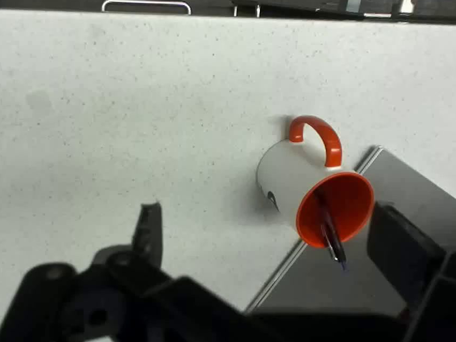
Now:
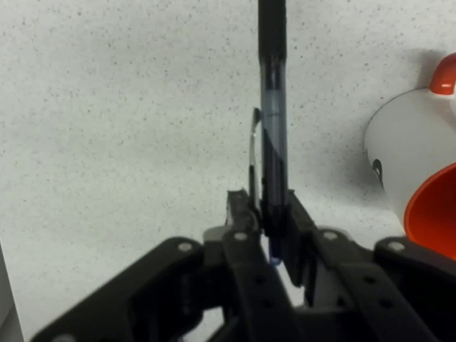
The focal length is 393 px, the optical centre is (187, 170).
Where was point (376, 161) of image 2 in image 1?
[269, 192]
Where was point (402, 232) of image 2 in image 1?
[296, 238]
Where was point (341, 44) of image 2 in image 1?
[230, 119]
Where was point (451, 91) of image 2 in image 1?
[301, 139]
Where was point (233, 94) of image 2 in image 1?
[163, 164]
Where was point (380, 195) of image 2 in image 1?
[276, 215]
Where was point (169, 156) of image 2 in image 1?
[120, 220]
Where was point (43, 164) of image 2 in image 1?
[8, 251]
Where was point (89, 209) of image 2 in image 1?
hidden
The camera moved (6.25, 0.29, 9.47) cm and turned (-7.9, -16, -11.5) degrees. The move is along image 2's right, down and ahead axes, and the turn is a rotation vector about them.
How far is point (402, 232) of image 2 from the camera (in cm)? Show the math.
Same point in image 1: (296, 238)
Lens distortion: small
With the camera's turn undone = (296, 238) rotated by (7.9, 16, 11.5) degrees = (411, 222)
Shift in y = 222 - 232 = -10 px
Pixels from centre = 222 - 170 = 52 px
Depth = (focal length * move down - pixels from centre * move ahead) / shift = (393 * 0.29 - 52 * 9.47) / (-10) = (113.97 - 492.44) / (-10) = -378.47 / (-10) = 37.8 cm
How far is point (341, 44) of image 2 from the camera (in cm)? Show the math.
Same point in image 1: (230, 119)
Lens distortion: small
With the camera's turn undone = (230, 119) rotated by (7.9, 16, 11.5) degrees = (367, 79)
Shift in y = 79 - 44 = 35 px
Pixels from centre = 79 - 170 = -91 px
Depth = (focal length * move down - pixels from centre * move ahead) / shift = (393 * 0.29 - (-91) * 9.47) / 35 = (113.97 - (-861.77)) / 35 = 975.74 / 35 = 27.9 cm
